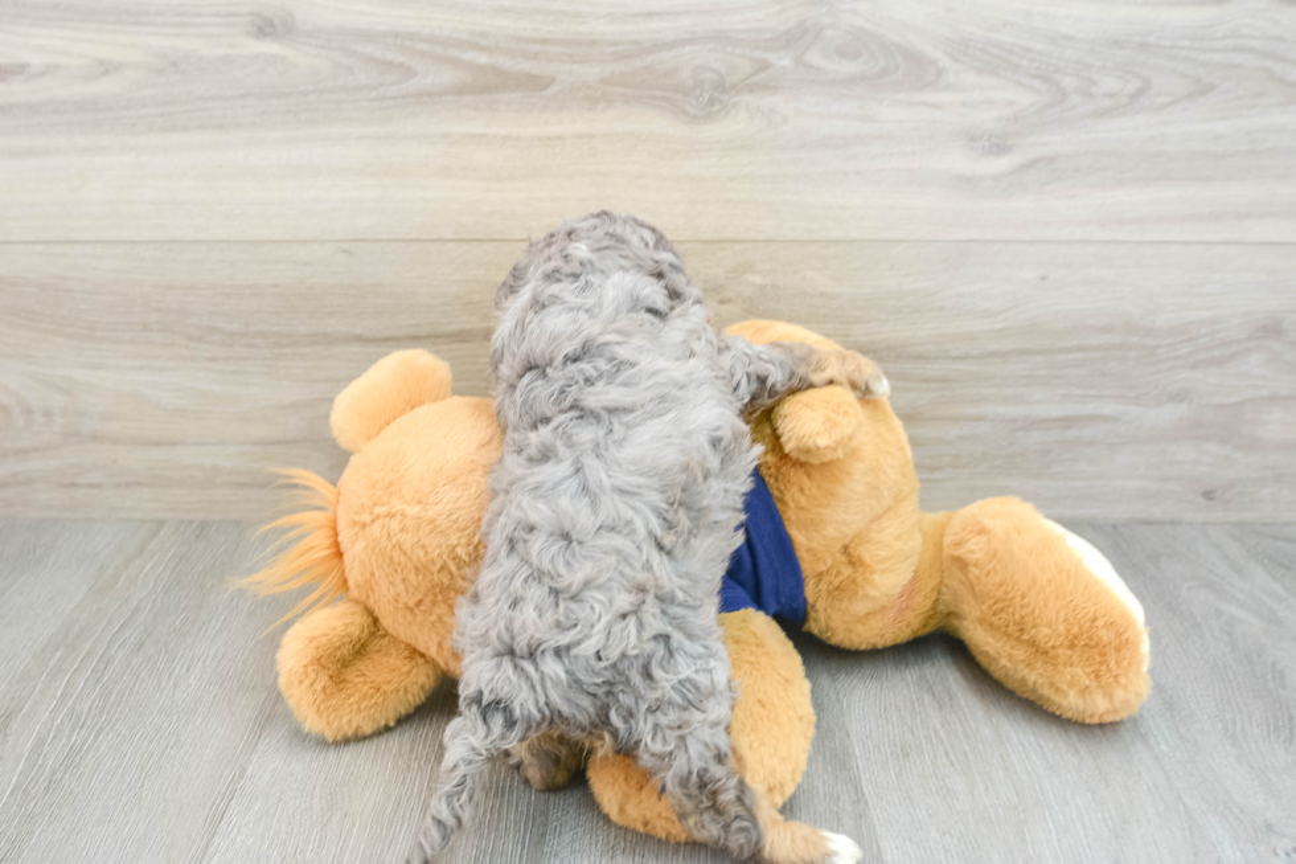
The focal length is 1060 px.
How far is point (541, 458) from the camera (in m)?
0.478
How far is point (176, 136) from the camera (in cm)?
65.0
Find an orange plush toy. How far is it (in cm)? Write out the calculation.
Location: (828, 527)
Edge pixels: (259, 573), (1139, 606)
Apparent size = sqrt((1139 - 259)^2 + (606 - 573)^2) = 881 px
Physical size: about 46.0 cm
Depth = focal length * physical size / apparent size = 1060 * 46.0 / 881 = 55.3 cm
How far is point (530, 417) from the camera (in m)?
0.488
